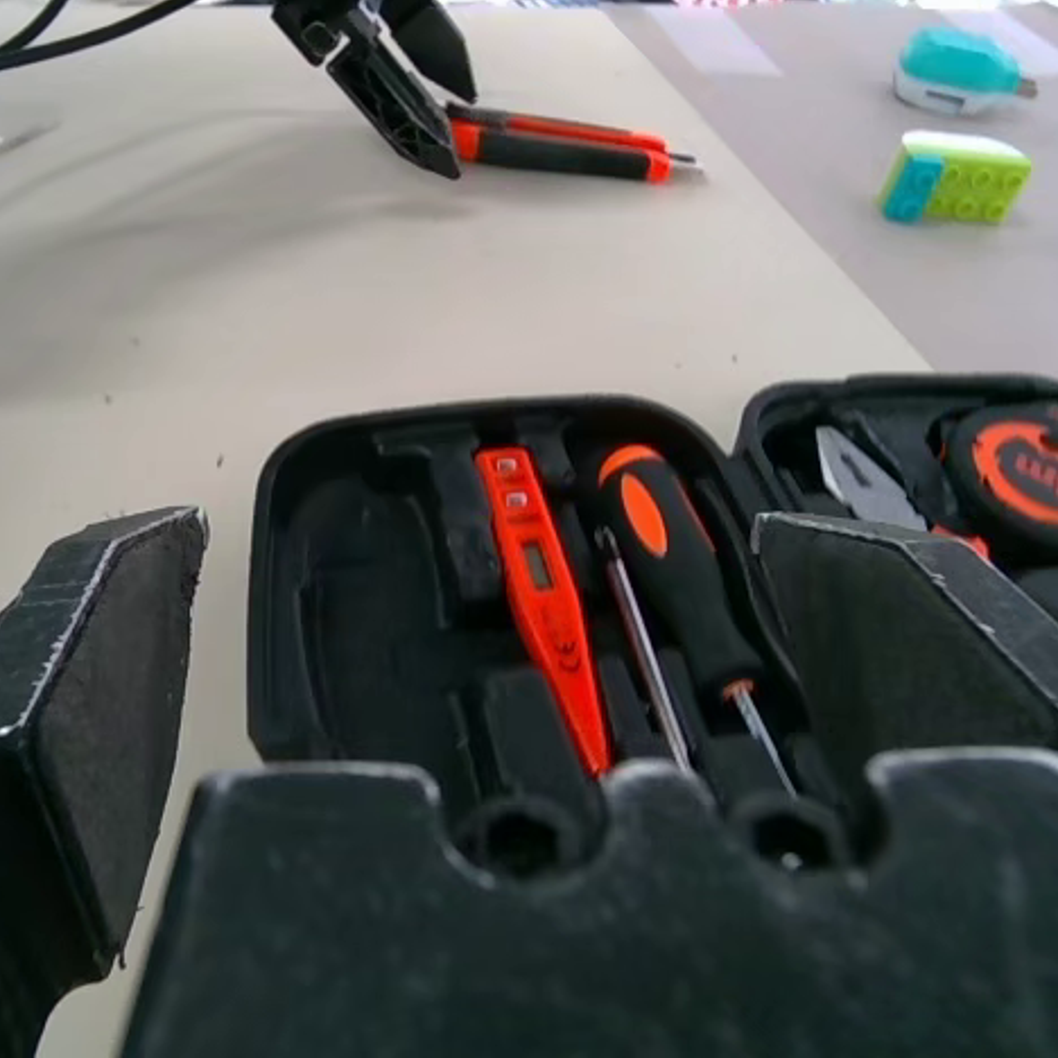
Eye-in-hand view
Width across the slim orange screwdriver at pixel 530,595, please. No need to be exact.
Around 2 centimetres.
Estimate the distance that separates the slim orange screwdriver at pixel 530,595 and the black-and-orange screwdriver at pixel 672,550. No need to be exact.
Around 4 centimetres.
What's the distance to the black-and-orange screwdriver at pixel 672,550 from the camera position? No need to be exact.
Around 25 centimetres.
